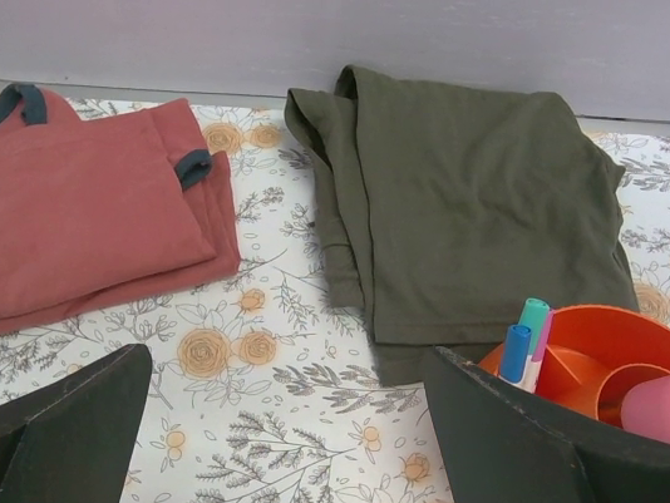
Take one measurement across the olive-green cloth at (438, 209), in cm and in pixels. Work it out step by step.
True size ≈ 25.5 cm
Edges: (320, 239), (617, 165)
Apparent size = √((617 - 320)² + (239 - 165)²) = 306 px
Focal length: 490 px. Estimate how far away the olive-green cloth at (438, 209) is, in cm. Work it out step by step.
Depth = focal length × true size / apparent size = 490 × 25.5 / 306 = 40.8 cm
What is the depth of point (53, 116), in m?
0.414
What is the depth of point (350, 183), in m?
0.386
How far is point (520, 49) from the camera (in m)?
0.438
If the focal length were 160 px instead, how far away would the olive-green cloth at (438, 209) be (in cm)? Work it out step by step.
Depth = focal length × true size / apparent size = 160 × 25.5 / 306 = 13.3 cm
